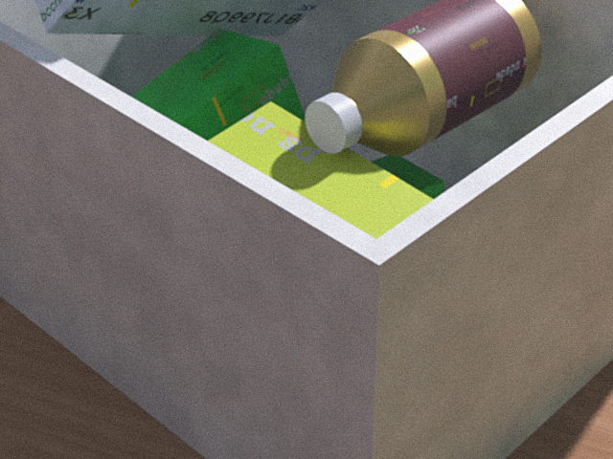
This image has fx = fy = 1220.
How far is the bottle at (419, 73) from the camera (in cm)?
67.0
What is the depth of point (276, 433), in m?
0.629
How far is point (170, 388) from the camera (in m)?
0.695
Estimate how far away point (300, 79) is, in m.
0.952
